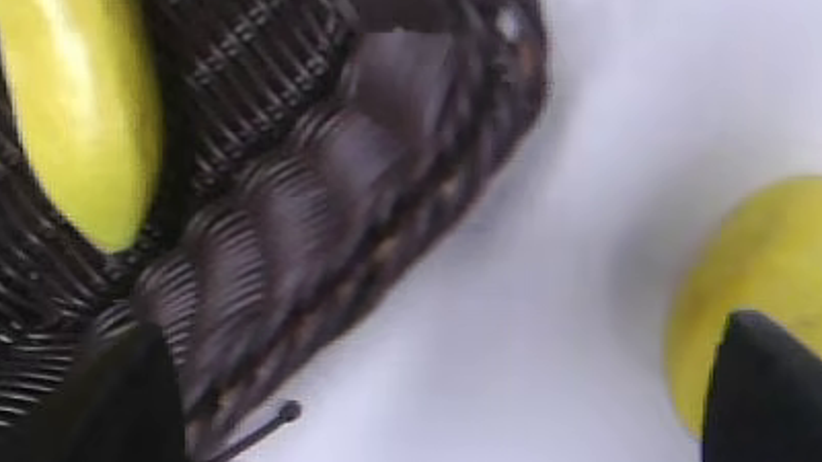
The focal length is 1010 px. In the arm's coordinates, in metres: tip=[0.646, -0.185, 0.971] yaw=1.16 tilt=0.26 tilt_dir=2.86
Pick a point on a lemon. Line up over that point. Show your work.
Lemon: at (810, 276)
Where the gripper would land: (459, 249)
Gap right in the image ≈ 0.084 m
Gap up in the image ≈ -0.015 m
Image right, in the arm's axes = (cos(yaw), sin(yaw)) = (cos(1.16), sin(1.16)) = (0.399, 0.917)
Image up, in the arm's axes = (-sin(yaw), cos(yaw)) = (-0.917, 0.399)
Move = gap right × image right + gap up × image up = 0.084 × (0.399, 0.917) + (-0.015) × (-0.917, 0.399) = (0.047, 0.071) m
Target = tip + move = (0.646, -0.185) + (0.047, 0.071) = (0.693, -0.114) m
Distance to move = √(0.047² + 0.071²) = 0.085 m
Lined up before the move (within 0.02 m)? 0.085 ≥ 0.02, so no
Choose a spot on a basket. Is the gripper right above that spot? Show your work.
Basket: at (356, 46)
Where the gripper would land: (459, 249)
Gap right in the image ≈ -0.027 m
Gap up in the image ≈ 0.040 m
Image right, in the arm's axes = (cos(yaw), sin(yaw)) = (cos(1.16), sin(1.16)) = (0.399, 0.917)
Image up, in the arm's axes = (-sin(yaw), cos(yaw)) = (-0.917, 0.399)
Move = gap right × image right + gap up × image up = -0.027 × (0.399, 0.917) + 0.040 × (-0.917, 0.399) = (-0.047, -0.009) m
Target = tip + move = (0.646, -0.185) + (-0.047, -0.009) = (0.599, -0.194) m
Distance to move = √((-0.047)² + (-0.009)²) = 0.048 m
Lined up (within 0.02 m)? 0.048 ≥ 0.02, so no
